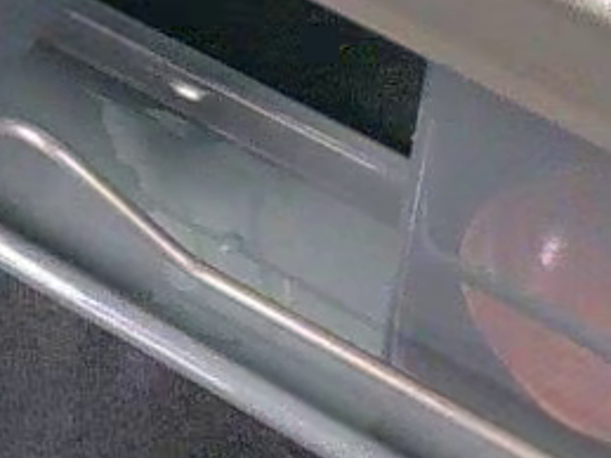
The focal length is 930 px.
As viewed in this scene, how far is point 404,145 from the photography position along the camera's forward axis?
0.227m

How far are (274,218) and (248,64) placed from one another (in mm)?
43

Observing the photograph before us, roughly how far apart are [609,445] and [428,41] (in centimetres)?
8.9

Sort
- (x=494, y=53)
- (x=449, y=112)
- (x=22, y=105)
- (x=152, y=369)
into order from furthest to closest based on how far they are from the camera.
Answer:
1. (x=22, y=105)
2. (x=152, y=369)
3. (x=449, y=112)
4. (x=494, y=53)

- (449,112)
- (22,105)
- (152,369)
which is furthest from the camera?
(22,105)

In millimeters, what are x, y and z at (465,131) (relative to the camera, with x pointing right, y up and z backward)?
(15, 9, -91)

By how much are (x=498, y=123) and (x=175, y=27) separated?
16.8 centimetres

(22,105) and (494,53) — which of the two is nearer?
(494,53)

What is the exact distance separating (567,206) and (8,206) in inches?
6.18

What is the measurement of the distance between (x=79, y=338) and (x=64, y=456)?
2.7cm

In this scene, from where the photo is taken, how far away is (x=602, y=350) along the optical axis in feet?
0.361

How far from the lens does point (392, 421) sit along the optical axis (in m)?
0.190

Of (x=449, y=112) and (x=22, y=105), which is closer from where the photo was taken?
(x=449, y=112)

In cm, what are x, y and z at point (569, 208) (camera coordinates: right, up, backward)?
(2.5, 0.2, -9.0)

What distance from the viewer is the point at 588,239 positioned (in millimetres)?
92

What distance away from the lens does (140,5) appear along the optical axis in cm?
24.4

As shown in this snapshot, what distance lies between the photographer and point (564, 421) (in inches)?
5.31

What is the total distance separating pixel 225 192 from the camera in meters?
0.221

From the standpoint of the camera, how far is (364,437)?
0.603ft

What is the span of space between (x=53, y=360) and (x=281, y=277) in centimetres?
5.5

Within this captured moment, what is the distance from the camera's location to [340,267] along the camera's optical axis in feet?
0.698

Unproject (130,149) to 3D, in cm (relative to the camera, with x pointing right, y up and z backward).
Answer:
(-4.2, 1.8, -22.5)

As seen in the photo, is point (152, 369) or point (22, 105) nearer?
point (152, 369)
